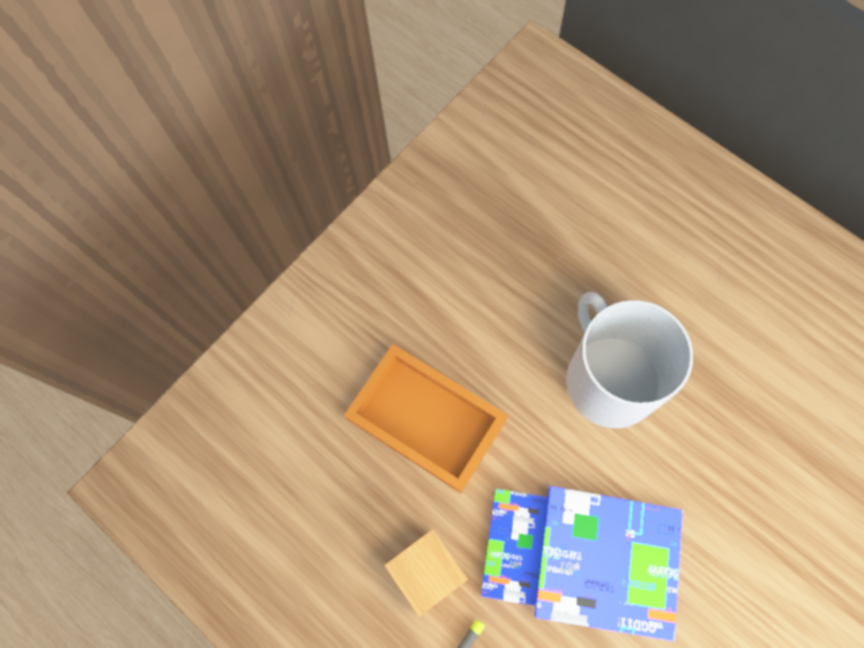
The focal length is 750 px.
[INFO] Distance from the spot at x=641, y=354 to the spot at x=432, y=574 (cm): 28.4 centimetres
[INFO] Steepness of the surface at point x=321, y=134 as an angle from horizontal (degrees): 90°
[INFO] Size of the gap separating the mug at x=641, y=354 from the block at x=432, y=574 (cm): 17.4 centimetres
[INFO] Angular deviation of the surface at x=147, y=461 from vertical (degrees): 90°
